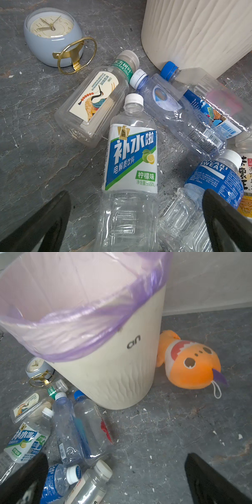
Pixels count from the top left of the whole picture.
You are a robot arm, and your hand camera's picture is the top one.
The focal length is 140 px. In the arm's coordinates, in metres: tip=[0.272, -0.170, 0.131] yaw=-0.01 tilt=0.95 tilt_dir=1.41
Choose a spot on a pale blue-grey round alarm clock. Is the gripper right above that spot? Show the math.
Pale blue-grey round alarm clock: pixel (53, 37)
Spot straight below the gripper: (125, 199)
Error right in the picture: about -0.116 m
Error up in the picture: about 0.206 m
Picture right, in the arm's axes = (cos(yaw), sin(yaw)) = (cos(-0.01), sin(-0.01)) = (1.000, -0.010)
Picture up, in the arm's axes = (-sin(yaw), cos(yaw)) = (0.010, 1.000)
Move = error right * picture right + error up * picture up = -0.116 * (1.000, -0.010) + 0.206 * (0.010, 1.000) = (-0.114, 0.207) m
Target = tip + move = (0.272, -0.170) + (-0.114, 0.207) = (0.158, 0.037) m
Length of the move = sqrt((-0.114)^2 + 0.207^2) = 0.236 m
Lined up (within 0.02 m)? 0.236 >= 0.02, so no
